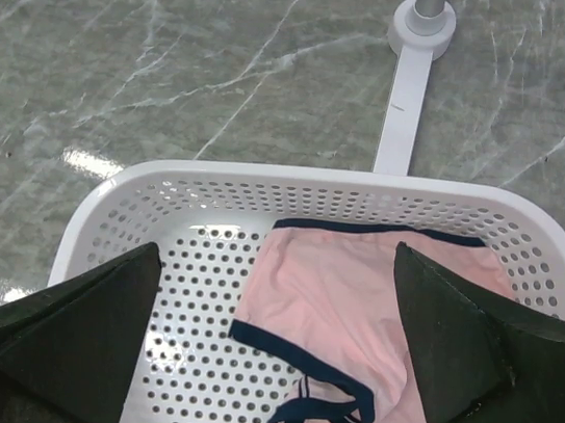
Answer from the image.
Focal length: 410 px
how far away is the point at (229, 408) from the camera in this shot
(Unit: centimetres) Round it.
33 centimetres
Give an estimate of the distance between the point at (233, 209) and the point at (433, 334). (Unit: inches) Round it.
10 inches
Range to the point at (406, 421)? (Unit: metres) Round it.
0.31 metres
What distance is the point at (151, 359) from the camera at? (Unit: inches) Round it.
14 inches
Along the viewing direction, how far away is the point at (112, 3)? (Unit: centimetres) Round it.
42 centimetres
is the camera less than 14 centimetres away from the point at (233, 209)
No
